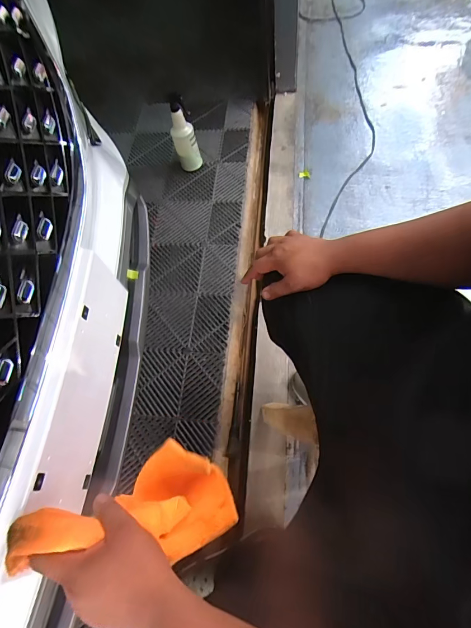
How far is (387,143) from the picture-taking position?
1.567 meters

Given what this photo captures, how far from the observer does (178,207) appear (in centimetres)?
133.5

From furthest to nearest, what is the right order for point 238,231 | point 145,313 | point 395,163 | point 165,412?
point 395,163
point 238,231
point 165,412
point 145,313

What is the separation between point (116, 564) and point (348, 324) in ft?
1.345

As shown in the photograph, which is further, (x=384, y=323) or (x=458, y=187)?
(x=458, y=187)

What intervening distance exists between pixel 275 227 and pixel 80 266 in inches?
34.15

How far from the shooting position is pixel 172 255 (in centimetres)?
123.6

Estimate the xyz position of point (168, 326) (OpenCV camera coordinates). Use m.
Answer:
(-0.216, 0.039, 1.127)

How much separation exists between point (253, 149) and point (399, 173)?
0.617 meters

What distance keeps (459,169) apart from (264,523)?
58.97 inches

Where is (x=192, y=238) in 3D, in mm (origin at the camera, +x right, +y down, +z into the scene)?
(-153, -270, 1261)

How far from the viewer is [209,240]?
49.49 inches

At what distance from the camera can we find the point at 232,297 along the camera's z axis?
3.769 feet

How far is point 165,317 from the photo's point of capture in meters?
1.141

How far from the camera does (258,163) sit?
58.76 inches

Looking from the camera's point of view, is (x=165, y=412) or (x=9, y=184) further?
(x=165, y=412)

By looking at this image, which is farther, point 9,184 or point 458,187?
point 458,187

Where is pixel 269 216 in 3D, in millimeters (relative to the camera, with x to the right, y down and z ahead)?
(133, -380, 1377)

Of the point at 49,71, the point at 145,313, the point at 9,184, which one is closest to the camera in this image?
the point at 9,184

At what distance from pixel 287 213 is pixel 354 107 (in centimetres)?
90.3

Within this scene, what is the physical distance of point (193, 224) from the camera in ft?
4.224

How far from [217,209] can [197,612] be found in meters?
1.205

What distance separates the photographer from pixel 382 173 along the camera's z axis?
1.442 metres
